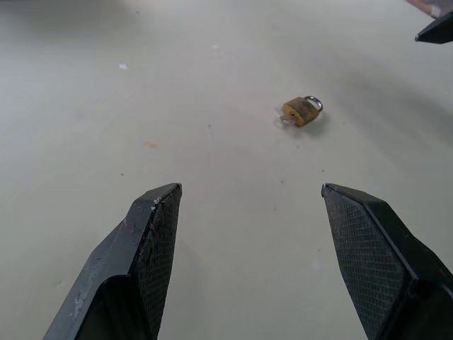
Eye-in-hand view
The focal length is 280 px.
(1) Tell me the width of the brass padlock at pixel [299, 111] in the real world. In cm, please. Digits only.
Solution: 2.2
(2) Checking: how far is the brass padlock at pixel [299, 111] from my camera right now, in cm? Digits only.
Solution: 22.5
